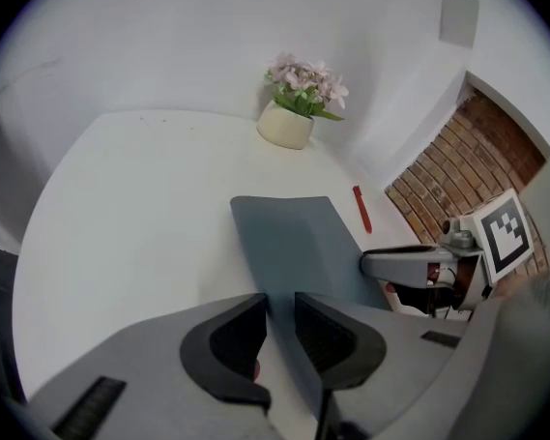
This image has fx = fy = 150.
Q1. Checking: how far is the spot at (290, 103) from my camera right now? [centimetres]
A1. 24.8

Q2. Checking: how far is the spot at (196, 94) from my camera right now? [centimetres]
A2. 25.2

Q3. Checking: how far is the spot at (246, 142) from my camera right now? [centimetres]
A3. 26.7

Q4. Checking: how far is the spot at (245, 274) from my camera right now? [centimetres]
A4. 12.6

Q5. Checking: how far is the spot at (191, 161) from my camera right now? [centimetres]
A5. 18.2

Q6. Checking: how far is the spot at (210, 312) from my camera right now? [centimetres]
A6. 6.8

